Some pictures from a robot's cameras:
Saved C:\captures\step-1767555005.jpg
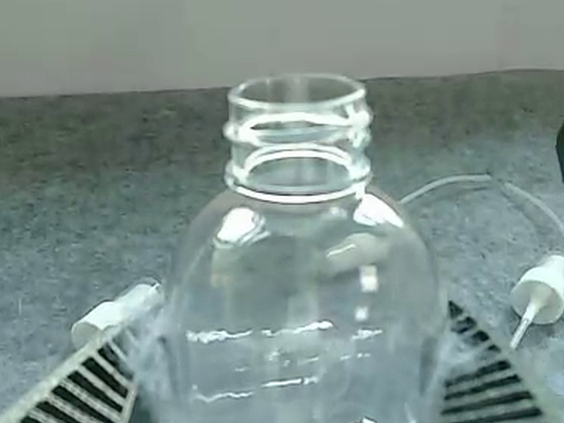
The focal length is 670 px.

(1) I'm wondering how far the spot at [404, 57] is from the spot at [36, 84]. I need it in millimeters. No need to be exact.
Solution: 279 mm
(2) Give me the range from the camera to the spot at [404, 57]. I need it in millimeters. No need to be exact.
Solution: 539 mm
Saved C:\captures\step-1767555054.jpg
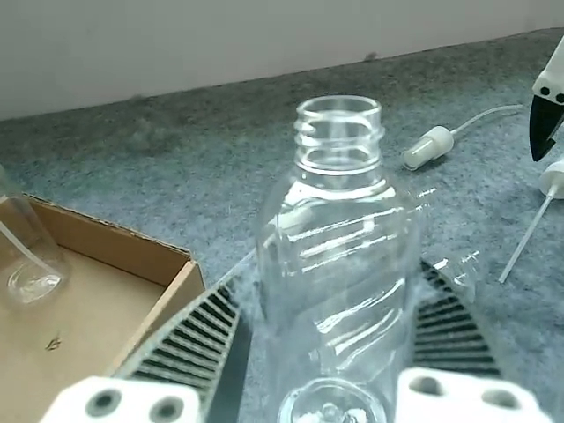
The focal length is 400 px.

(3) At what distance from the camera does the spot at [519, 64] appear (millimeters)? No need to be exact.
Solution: 430 mm
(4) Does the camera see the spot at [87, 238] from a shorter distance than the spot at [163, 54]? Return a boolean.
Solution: true
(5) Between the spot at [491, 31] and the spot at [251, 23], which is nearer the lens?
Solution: the spot at [251, 23]
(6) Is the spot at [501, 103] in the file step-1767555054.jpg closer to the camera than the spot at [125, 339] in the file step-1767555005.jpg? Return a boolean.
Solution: false
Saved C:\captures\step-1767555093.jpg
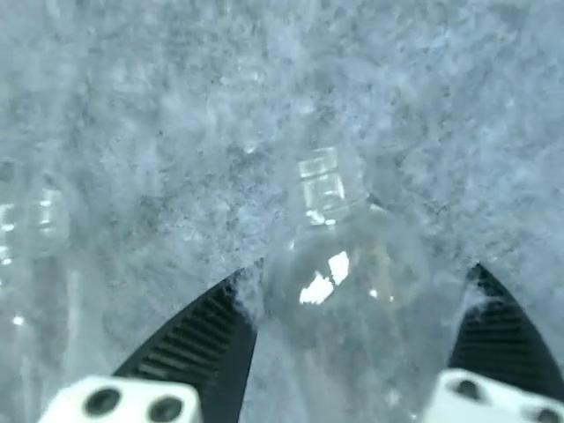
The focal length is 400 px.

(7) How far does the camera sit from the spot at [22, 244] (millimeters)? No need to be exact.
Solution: 128 mm
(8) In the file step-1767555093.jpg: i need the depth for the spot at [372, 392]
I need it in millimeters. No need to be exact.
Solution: 122 mm
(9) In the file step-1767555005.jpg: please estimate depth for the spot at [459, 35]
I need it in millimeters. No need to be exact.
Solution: 547 mm
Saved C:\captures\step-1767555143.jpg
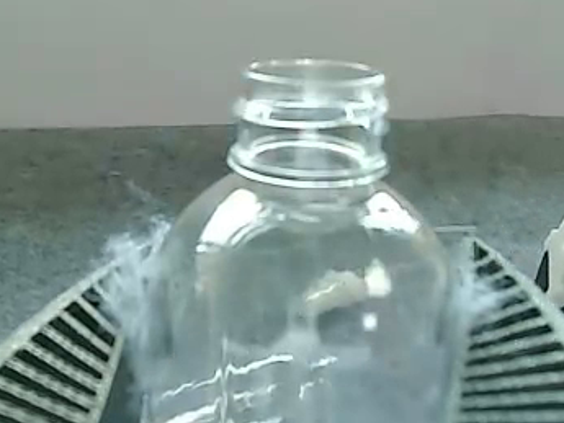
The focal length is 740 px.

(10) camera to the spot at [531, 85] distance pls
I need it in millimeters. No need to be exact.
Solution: 606 mm
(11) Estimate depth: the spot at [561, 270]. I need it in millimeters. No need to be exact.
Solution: 292 mm
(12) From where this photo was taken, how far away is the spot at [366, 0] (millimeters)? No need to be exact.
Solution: 502 mm
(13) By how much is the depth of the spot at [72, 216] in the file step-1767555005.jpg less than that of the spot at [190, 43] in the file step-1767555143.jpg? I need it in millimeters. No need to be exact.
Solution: 128 mm
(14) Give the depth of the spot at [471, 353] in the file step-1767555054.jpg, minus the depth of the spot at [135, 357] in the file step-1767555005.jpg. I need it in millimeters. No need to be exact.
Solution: -27 mm
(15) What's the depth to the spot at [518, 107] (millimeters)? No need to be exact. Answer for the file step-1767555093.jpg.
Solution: 102 mm
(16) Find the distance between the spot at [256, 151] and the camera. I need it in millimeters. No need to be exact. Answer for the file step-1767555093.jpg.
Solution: 112 mm
